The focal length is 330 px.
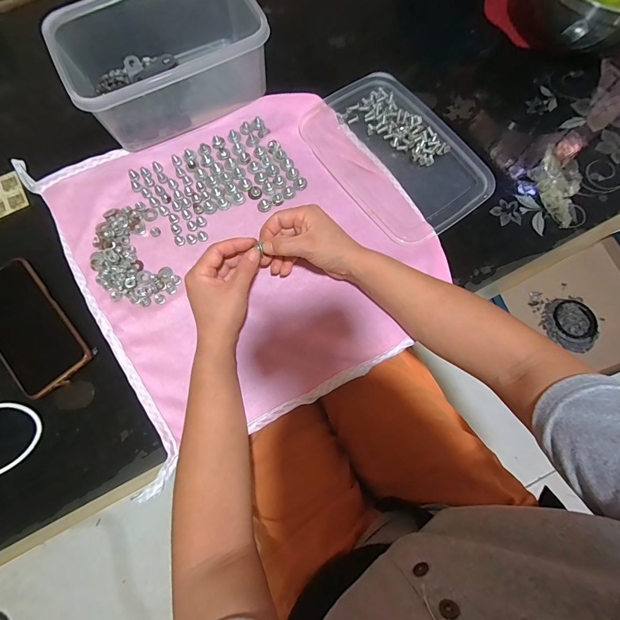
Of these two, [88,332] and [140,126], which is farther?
[140,126]

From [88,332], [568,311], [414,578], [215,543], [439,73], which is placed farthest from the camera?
[568,311]

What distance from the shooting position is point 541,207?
43.3cm

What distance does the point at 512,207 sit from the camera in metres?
0.437

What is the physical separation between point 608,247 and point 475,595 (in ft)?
3.281

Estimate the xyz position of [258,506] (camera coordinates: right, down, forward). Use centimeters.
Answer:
(-6.2, 23.8, 40.4)

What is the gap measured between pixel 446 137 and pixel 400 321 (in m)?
0.268

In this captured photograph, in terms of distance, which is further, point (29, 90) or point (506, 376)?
point (29, 90)

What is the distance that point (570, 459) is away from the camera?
0.854 feet

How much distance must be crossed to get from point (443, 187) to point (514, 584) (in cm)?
40.3

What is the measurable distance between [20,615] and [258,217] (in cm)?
90.0

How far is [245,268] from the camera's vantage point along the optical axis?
34.9 centimetres

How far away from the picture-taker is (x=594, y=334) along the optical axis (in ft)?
2.766

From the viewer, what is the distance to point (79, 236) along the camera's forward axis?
0.413 m

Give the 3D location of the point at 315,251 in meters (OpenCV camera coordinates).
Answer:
(0.006, -0.061, 0.351)

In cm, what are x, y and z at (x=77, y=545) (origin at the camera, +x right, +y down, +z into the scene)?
(-48.7, 49.4, 70.0)

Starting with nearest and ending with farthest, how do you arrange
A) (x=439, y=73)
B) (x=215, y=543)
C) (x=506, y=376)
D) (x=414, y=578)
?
(x=414, y=578) → (x=215, y=543) → (x=506, y=376) → (x=439, y=73)

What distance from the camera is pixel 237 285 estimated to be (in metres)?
0.339

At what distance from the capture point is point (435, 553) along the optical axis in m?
0.268

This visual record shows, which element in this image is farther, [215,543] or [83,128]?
[83,128]

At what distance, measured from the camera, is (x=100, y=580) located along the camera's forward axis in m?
0.681

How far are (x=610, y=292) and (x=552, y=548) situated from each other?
0.913 metres

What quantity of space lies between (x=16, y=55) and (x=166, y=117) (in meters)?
0.265
